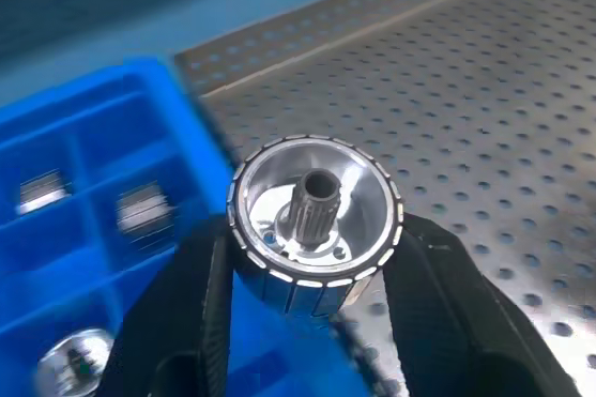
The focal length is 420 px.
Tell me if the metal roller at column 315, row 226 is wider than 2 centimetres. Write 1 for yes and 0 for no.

1

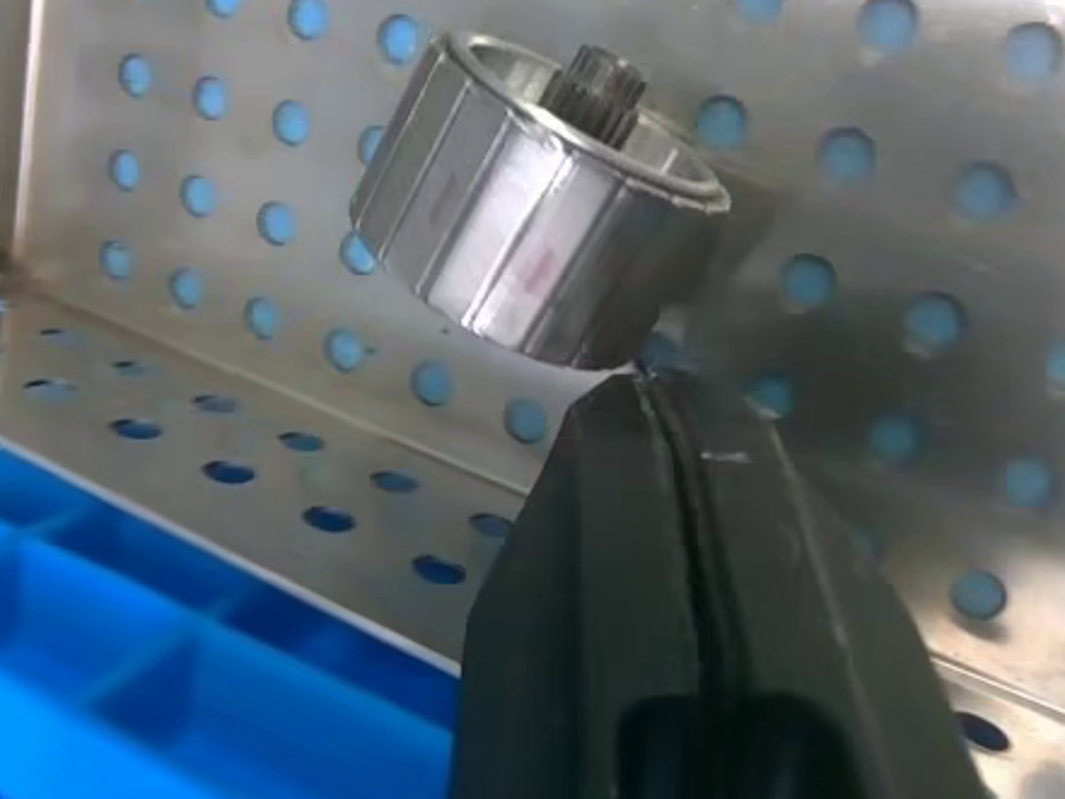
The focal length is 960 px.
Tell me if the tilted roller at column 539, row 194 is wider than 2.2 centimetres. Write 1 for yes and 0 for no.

1

